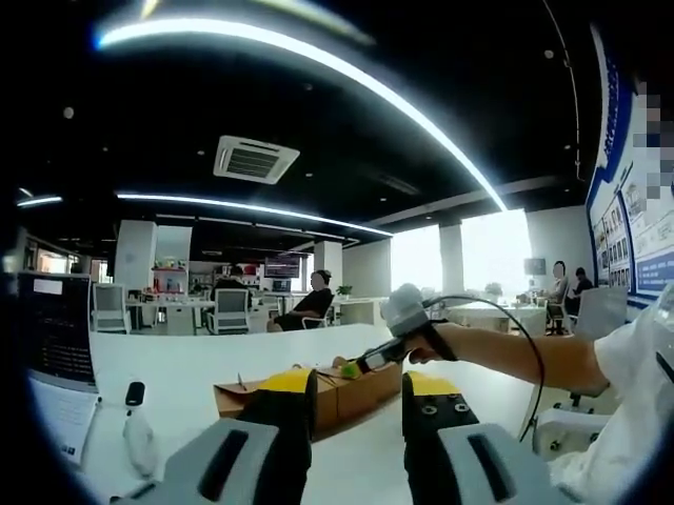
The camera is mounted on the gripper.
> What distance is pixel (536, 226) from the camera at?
320.9 cm
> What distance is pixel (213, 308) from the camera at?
226.9 cm
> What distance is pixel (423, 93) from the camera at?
152.2 cm
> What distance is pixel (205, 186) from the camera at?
283.4 cm
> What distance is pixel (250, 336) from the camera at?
100.5 cm
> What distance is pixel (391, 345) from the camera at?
33.8 cm
